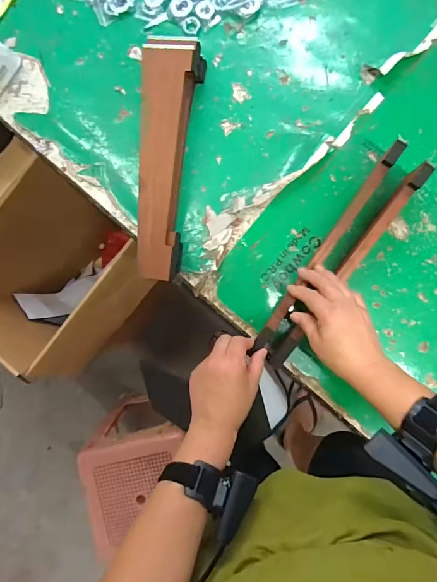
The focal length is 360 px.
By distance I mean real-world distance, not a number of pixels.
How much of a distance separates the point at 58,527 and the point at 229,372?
4.384ft

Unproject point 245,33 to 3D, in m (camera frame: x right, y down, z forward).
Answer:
(0.044, -0.424, 0.595)

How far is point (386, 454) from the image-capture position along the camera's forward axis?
353 mm

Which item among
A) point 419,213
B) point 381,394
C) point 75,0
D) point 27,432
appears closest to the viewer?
point 381,394

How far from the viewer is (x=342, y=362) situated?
0.42 m

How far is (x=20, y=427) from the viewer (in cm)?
133.0

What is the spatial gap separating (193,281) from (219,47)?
0.39 metres

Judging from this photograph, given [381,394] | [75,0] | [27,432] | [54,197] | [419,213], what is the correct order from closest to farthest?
1. [381,394]
2. [419,213]
3. [75,0]
4. [54,197]
5. [27,432]

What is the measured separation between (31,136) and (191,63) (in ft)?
1.01

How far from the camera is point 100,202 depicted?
0.62 meters

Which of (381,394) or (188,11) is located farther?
(188,11)

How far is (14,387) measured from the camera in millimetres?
1295

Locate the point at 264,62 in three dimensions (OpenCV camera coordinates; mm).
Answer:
(76, -375, 592)

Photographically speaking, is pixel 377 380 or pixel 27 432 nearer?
pixel 377 380

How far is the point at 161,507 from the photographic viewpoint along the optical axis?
0.35 metres

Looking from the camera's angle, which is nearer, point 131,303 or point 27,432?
point 131,303

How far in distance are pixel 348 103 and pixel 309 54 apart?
0.10 meters

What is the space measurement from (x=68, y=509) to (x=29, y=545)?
0.533ft

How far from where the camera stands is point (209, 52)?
0.60 m

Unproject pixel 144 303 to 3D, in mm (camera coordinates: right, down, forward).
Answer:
(-297, 49, 1445)

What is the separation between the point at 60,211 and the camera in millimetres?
1121

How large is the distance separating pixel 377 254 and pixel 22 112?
655 mm

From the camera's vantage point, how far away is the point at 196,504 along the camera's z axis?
1.174 ft
